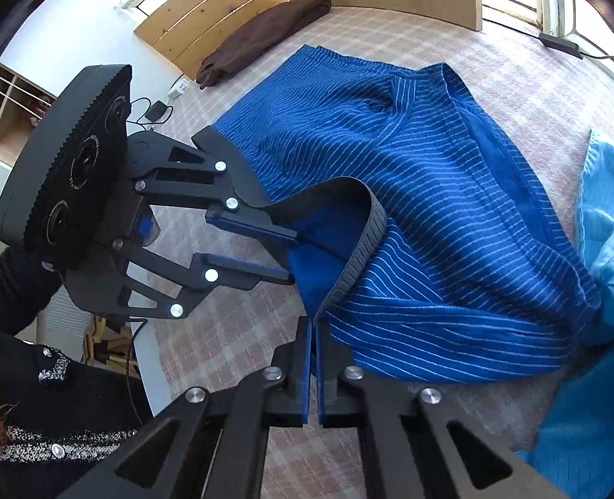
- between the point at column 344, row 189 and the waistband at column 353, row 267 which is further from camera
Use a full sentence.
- Between the waistband at column 353, row 267 and the point at column 344, row 189, the one that lies farther from the camera is the point at column 344, row 189.
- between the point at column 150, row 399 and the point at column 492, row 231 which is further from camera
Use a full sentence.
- Between the point at column 492, row 231 and the point at column 150, row 399, the one that lies farther from the camera is the point at column 150, row 399.
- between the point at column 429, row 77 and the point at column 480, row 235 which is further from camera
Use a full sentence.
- Between the point at column 480, row 235 and the point at column 429, row 77, the one that lies farther from the camera is the point at column 429, row 77.
